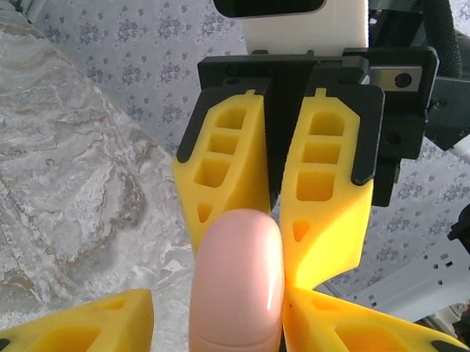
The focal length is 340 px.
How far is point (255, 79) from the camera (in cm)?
14.0
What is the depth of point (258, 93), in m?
0.131
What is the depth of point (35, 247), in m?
0.386
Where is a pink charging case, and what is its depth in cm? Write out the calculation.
Pixel: (235, 275)
Endpoints: (191, 295), (282, 301)
Apparent size = √((282 - 191)² + (301 - 295)²) = 91 px
True size ≈ 2.0 cm
Depth = focal length × true size / apparent size = 340 × 2.0 / 91 = 7.5 cm
